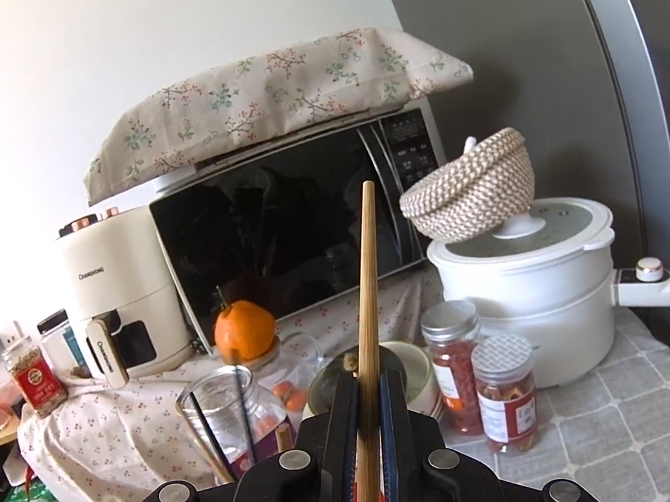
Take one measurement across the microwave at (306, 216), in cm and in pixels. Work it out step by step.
Actual size ≈ 25.8 cm
Edge pixels: (276, 142), (338, 294)
Size in the image = √((338 - 276)² + (294 - 142)²) = 164 px
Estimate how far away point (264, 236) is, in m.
0.558
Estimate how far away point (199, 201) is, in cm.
51.1
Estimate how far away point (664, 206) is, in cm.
41.1
